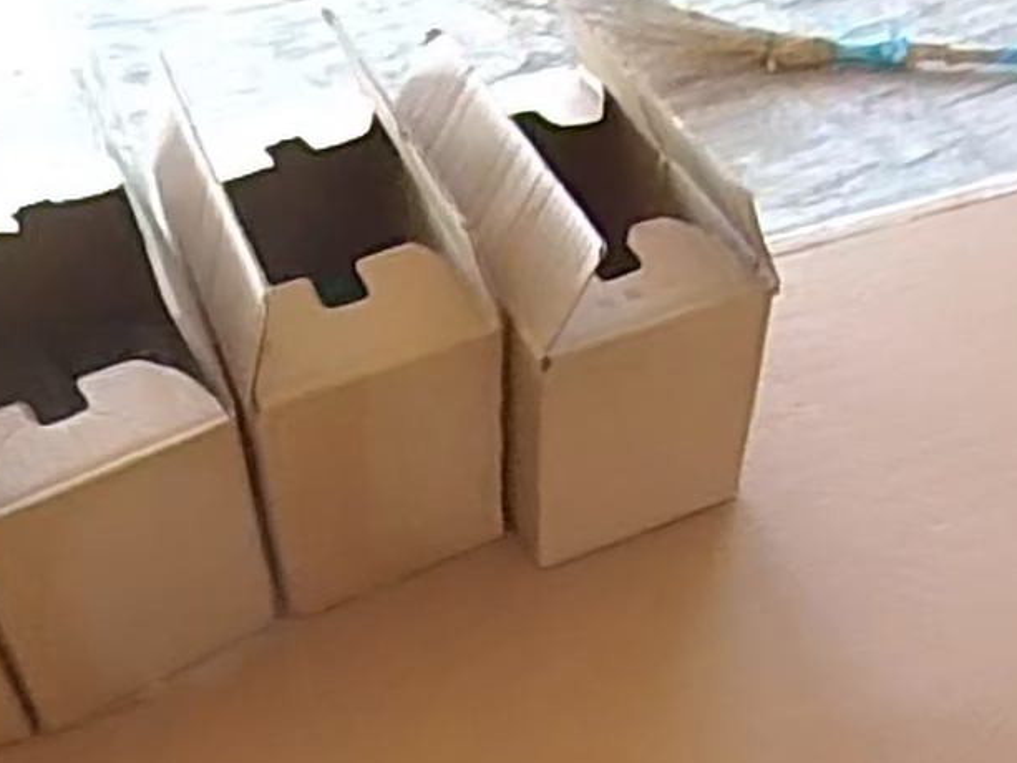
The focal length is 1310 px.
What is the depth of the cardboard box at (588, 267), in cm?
75.1
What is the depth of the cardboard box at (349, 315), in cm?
71.6
